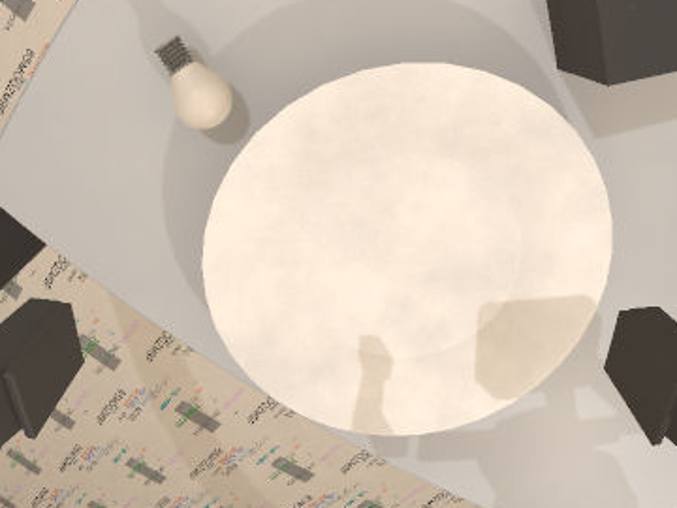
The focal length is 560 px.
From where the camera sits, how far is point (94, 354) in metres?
1.121

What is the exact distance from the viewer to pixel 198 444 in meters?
1.230

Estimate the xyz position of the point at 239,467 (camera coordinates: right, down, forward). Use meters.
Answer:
(-0.231, 0.514, 1.262)

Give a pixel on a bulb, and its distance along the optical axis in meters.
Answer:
(194, 87), 0.191 meters

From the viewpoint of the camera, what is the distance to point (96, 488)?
131.6cm

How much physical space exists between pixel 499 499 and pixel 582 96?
24.4 centimetres

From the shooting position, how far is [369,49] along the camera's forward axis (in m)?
0.206

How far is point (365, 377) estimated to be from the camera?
0.262 meters

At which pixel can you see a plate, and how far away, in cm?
[407,249], 23.8 cm

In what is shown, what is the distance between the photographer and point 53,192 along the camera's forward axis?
23.0 cm

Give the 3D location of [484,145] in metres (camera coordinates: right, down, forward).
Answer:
(0.058, -0.042, 0.214)

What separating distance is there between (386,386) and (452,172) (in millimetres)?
107

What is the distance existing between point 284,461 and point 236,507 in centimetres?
22.7

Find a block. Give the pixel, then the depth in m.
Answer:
[627, 12], 0.157 m

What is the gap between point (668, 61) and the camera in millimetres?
164

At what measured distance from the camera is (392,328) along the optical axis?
0.839ft
